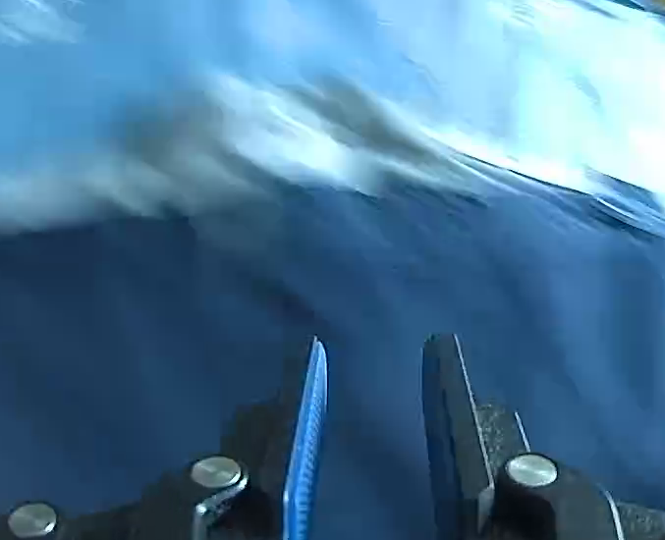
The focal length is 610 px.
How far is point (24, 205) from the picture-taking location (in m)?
0.265

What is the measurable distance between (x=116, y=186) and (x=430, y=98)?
0.246m

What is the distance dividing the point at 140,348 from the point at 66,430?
47 mm

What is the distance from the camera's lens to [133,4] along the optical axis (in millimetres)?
422

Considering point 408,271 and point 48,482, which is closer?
point 48,482

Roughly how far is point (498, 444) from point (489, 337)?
18.7 centimetres

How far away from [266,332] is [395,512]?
9.0 cm

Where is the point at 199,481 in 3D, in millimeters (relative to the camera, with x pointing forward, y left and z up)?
(79, 19, -30)

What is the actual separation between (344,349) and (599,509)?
180 mm

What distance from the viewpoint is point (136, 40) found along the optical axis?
0.386 metres

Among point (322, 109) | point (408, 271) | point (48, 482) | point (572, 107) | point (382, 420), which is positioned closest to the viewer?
point (48, 482)

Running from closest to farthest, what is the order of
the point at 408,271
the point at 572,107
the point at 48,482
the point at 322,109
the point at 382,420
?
the point at 48,482
the point at 382,420
the point at 408,271
the point at 322,109
the point at 572,107

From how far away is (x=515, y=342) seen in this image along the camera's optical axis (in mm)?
269

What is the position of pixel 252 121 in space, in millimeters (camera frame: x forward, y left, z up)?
(353, 49, 89)

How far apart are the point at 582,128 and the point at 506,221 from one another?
19.9 cm

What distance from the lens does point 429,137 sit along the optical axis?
0.381m

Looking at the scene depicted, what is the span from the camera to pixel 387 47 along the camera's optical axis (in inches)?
18.51

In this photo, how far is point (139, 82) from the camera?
35.5cm

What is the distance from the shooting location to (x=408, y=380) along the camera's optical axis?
0.243 meters

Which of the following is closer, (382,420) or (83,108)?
(382,420)

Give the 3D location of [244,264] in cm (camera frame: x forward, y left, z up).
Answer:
(27.1, 4.0, 0.2)

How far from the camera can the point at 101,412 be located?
20.1 cm
